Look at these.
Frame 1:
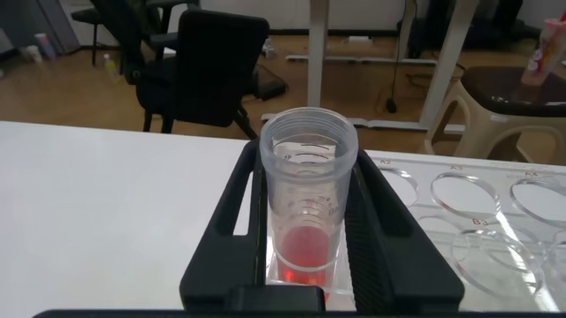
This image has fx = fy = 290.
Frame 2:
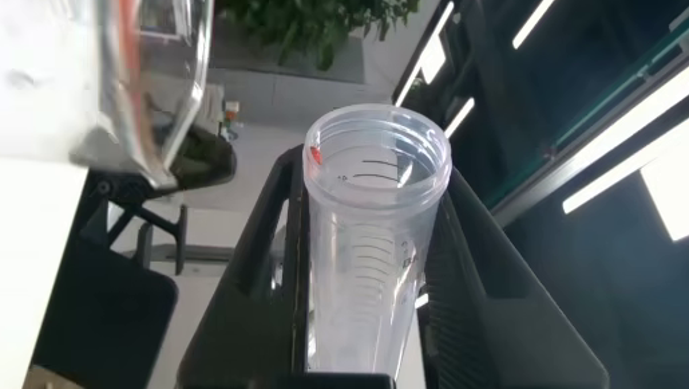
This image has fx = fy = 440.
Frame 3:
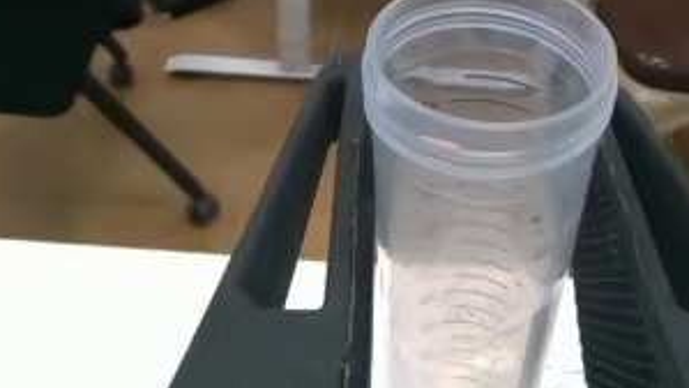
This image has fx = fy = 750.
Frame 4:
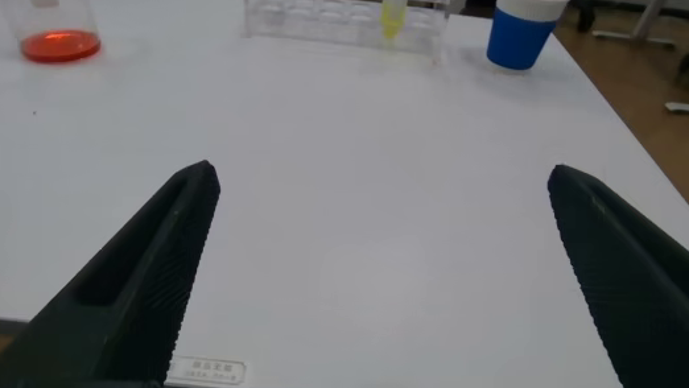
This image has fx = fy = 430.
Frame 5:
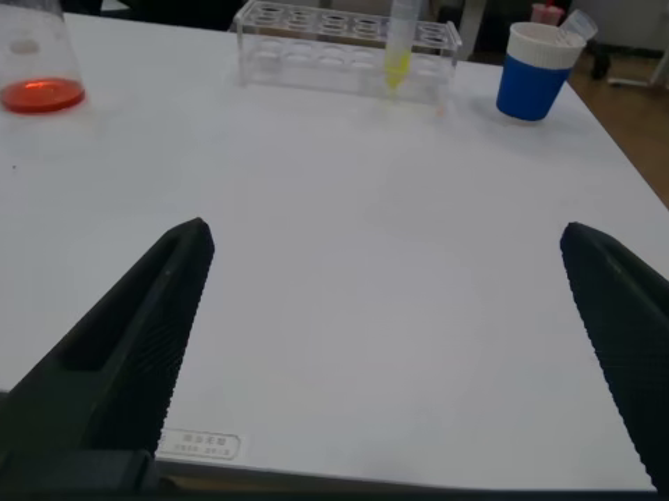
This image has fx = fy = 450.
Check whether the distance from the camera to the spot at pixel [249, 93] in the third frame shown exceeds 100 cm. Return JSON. {"result": true}
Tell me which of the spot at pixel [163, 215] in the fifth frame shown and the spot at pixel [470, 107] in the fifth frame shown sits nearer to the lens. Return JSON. {"result": "spot at pixel [163, 215] in the fifth frame shown"}
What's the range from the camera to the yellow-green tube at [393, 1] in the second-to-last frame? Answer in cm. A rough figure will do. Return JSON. {"result_cm": 49}
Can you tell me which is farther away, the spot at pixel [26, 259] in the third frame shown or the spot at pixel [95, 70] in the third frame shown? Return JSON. {"result": "spot at pixel [95, 70] in the third frame shown"}
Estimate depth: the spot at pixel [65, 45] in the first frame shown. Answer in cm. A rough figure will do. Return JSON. {"result_cm": 265}
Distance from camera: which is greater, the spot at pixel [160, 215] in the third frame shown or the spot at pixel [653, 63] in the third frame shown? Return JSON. {"result": "spot at pixel [160, 215] in the third frame shown"}
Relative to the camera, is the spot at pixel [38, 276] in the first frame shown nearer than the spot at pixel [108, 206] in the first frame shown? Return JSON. {"result": true}
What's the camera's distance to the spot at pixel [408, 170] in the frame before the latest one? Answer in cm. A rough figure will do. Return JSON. {"result_cm": 36}
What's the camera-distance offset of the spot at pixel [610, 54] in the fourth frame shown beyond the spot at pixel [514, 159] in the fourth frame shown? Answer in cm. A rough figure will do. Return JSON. {"result_cm": 211}
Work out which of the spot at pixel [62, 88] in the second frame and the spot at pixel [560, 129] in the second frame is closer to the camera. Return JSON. {"result": "spot at pixel [62, 88] in the second frame"}
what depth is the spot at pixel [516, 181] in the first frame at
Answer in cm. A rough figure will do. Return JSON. {"result_cm": 23}
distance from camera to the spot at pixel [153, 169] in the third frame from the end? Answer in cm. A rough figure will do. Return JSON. {"result_cm": 150}
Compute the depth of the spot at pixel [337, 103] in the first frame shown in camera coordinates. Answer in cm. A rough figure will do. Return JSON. {"result_cm": 178}
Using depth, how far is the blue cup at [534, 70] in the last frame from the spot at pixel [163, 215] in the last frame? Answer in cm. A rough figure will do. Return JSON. {"result_cm": 39}
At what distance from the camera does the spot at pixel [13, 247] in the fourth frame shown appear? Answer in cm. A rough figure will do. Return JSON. {"result_cm": 27}
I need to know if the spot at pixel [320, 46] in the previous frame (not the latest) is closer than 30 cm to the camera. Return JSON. {"result": false}
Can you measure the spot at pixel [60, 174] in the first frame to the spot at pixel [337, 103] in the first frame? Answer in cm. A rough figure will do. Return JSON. {"result_cm": 165}
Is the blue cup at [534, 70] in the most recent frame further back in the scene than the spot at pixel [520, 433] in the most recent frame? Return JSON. {"result": true}
